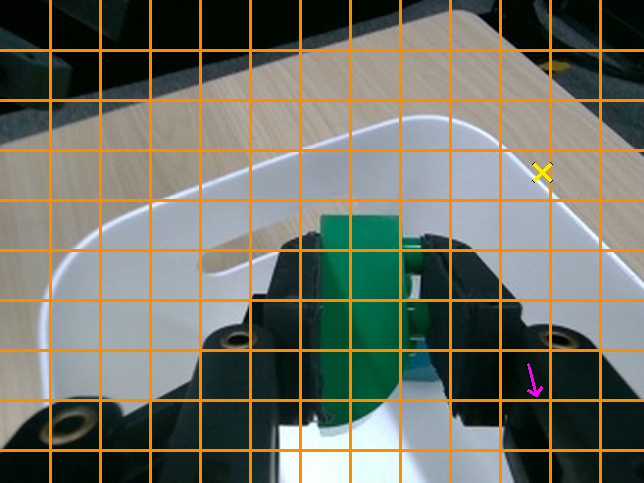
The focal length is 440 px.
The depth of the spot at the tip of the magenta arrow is six centimetres.
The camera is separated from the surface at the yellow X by thirty-six centimetres.
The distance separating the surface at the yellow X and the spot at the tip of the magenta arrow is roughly thirty-five centimetres.
